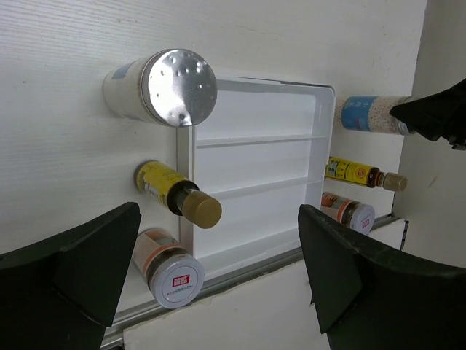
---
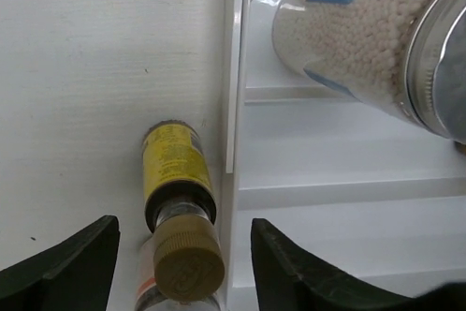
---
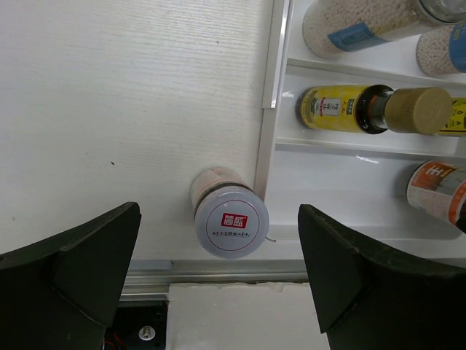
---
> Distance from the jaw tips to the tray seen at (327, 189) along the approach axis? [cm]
12.4 centimeters
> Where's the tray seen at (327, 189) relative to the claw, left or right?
Right
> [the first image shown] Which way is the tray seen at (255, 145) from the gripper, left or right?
Right
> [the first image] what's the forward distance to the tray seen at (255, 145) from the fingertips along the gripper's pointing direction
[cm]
24.2 centimeters
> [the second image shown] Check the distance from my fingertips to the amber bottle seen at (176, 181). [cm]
3.6 centimeters
